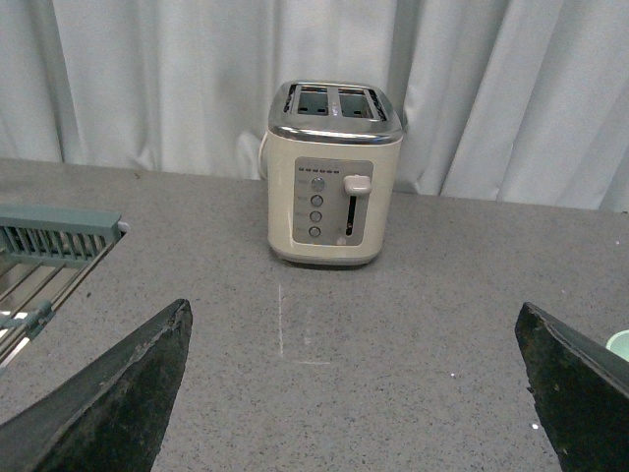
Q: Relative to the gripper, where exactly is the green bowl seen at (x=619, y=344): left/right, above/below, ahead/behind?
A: 273 millimeters right, then 196 millimeters down, then 185 millimeters forward.
